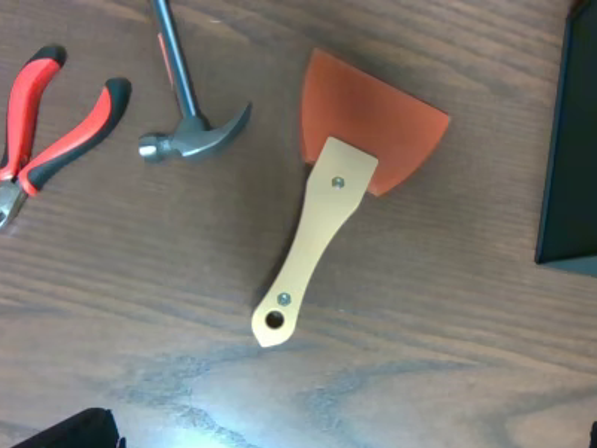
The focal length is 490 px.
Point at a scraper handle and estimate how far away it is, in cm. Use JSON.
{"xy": [344, 168], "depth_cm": 28.7}
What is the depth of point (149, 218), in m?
0.282
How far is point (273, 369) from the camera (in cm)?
28.5
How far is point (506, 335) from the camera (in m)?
0.310
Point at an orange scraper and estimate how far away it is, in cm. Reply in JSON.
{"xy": [374, 131], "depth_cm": 30.0}
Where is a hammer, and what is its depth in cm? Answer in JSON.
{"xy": [195, 140], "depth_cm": 27.9}
